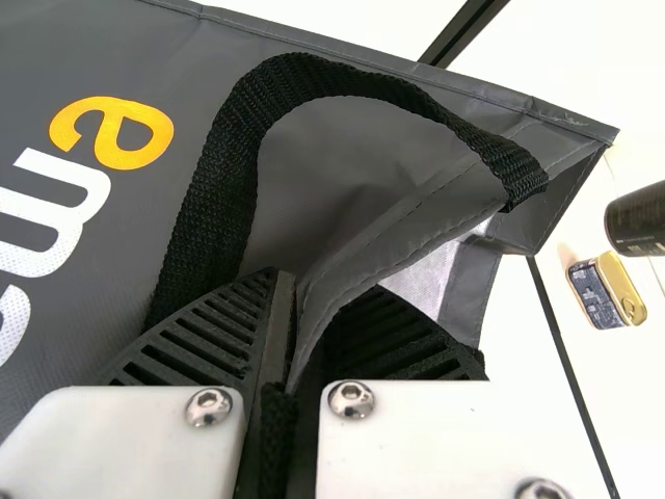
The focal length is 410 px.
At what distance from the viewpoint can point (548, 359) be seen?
19.00 inches

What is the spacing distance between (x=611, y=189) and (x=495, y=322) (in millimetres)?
415

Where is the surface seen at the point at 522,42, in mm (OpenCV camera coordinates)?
(197, -209, 418)

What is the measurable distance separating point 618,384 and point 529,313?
0.167m

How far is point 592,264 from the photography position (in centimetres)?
52.3

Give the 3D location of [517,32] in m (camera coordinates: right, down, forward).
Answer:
(0.187, -0.212, 0.404)

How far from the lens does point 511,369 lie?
1.480ft

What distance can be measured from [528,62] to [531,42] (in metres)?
0.036

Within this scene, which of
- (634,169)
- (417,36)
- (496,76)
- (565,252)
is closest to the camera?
(417,36)

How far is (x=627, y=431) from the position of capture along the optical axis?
501 millimetres

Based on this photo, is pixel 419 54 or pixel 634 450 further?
pixel 634 450

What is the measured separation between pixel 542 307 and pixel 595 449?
170 millimetres

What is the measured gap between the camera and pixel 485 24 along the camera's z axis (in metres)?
0.383

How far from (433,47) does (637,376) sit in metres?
0.512

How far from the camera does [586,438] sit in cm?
46.8

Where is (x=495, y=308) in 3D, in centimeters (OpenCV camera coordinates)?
(19.0, 7.6, 47.2)

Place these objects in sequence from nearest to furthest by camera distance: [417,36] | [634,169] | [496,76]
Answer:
[417,36], [496,76], [634,169]

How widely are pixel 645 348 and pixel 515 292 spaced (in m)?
0.254

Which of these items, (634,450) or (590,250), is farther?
(590,250)

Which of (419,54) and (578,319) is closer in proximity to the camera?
(419,54)

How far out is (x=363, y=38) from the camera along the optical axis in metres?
0.376

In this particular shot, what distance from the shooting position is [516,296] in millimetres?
495

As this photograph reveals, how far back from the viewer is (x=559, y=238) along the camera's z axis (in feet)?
1.886
